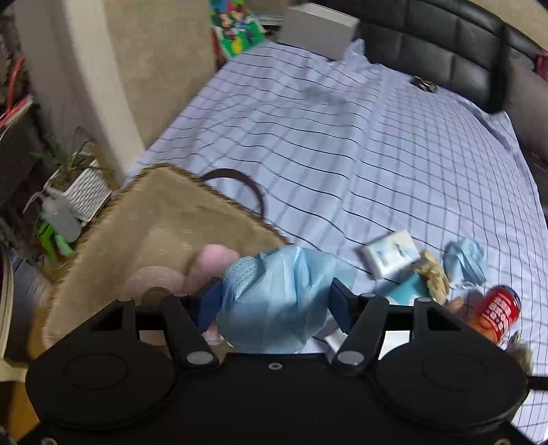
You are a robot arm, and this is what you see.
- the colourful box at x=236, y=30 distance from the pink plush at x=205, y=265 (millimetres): 747
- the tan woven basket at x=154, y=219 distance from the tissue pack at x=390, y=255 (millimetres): 309
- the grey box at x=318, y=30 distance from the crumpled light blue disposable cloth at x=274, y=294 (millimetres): 699
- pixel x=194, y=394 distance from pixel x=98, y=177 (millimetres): 616
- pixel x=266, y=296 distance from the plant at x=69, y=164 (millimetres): 617
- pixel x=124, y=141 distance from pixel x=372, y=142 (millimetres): 493
